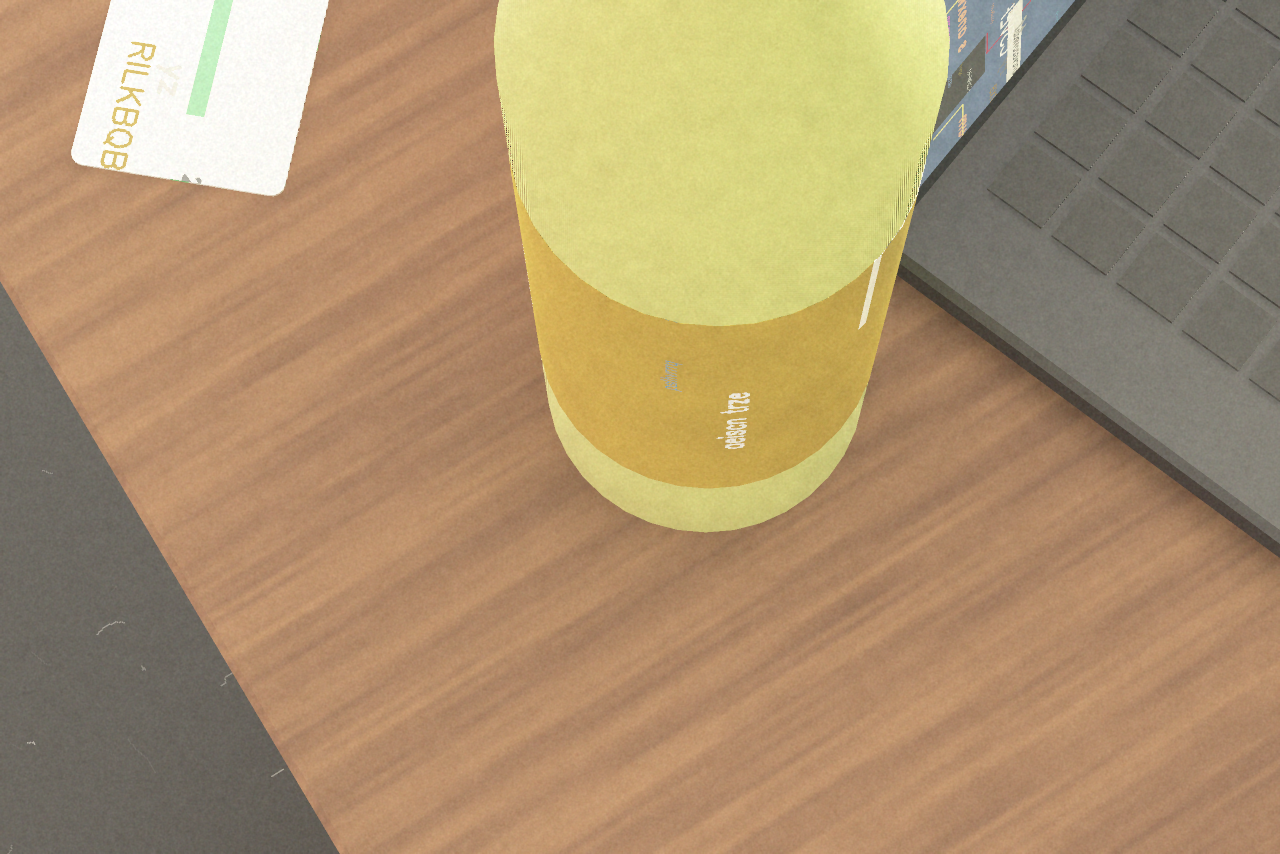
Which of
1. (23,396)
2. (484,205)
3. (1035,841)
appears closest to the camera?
(1035,841)

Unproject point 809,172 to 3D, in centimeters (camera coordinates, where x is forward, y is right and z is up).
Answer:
(38.6, 2.7, 4.0)

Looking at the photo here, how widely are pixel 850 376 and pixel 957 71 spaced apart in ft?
0.293

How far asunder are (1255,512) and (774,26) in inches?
9.75

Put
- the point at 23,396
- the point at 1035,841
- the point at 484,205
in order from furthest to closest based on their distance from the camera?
the point at 23,396 > the point at 484,205 > the point at 1035,841

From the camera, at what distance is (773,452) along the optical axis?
51.7 cm

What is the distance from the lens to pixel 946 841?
1.816 ft

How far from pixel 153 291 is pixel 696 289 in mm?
221

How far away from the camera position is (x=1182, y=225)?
1.904 feet

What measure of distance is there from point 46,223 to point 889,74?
11.14 inches

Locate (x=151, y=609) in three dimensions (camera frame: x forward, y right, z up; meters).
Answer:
(1.445, -0.289, -0.108)

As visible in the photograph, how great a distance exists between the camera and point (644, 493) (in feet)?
1.811

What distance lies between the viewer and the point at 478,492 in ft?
1.896

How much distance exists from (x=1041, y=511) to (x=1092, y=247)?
6.4 cm

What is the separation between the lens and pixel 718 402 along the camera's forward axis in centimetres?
47.5

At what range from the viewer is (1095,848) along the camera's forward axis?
0.553 m

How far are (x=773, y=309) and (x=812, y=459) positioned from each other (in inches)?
4.77

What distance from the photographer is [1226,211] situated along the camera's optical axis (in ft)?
1.907

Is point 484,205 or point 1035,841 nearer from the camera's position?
point 1035,841

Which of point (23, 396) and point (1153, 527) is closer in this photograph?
point (1153, 527)

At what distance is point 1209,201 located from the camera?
0.582m

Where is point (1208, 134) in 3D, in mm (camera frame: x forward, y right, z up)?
(587, 137, 70)
